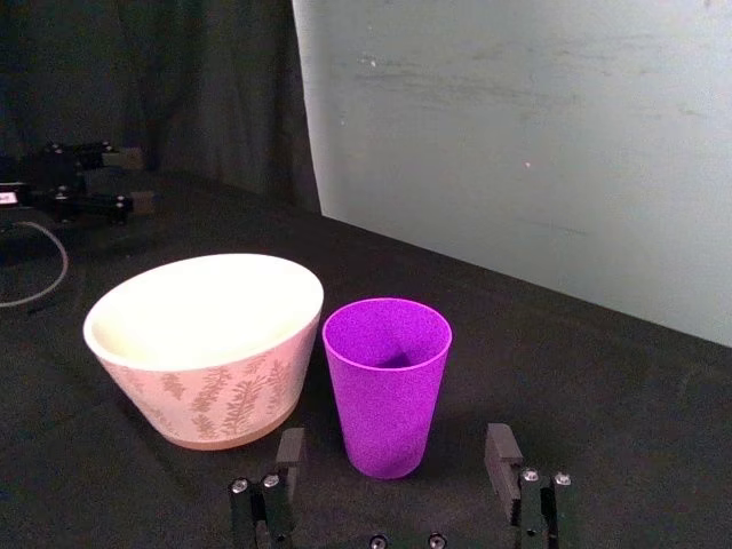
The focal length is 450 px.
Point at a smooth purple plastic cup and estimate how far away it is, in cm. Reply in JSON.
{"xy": [387, 382], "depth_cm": 20.5}
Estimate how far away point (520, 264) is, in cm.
77.1
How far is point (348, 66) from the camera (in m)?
0.867
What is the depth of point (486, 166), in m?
0.747
